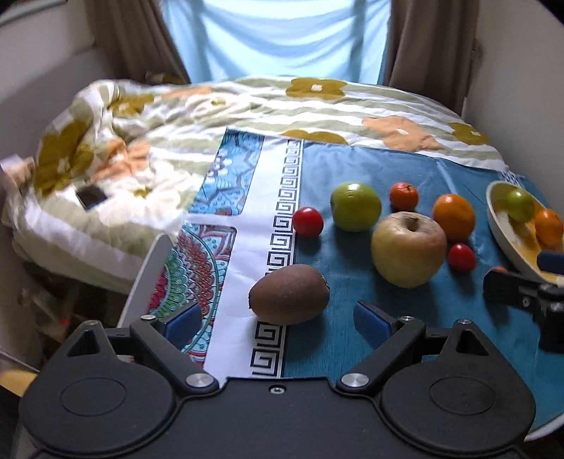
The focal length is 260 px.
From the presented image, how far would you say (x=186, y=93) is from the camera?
989mm

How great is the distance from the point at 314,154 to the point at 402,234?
0.22 meters

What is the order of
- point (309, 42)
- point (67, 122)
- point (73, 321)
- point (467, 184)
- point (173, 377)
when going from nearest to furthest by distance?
point (173, 377) → point (467, 184) → point (67, 122) → point (73, 321) → point (309, 42)

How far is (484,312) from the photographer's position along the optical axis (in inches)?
8.15

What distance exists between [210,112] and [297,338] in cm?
93.3

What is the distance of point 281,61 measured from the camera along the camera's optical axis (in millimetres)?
1285

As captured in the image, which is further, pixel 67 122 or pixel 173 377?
pixel 67 122

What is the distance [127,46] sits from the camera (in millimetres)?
1059

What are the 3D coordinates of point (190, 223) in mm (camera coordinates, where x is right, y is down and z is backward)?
(-99, -24, -290)

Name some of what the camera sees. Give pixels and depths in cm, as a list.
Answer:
- brown kiwi (289,294): 20.1 cm
- blue patterned cloth (353,346): 20.3 cm
- yellow apple (408,249): 20.1 cm
- green apple (355,207): 25.2 cm

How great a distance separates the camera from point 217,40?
1.18m

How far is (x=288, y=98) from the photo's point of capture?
0.98 meters

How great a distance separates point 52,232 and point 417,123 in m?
1.31

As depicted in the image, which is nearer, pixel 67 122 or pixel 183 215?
pixel 183 215

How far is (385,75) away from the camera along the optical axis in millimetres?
1218

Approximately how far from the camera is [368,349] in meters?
0.20

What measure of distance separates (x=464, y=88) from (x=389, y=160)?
4.383 ft

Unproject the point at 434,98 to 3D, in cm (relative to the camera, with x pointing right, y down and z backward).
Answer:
(92.7, -86.4, -117.6)
